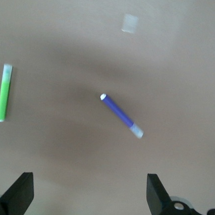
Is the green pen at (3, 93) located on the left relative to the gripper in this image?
yes
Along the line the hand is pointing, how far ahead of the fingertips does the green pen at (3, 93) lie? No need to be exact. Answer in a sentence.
To be level with the green pen at (3, 93), the gripper must still advance 10 inches.
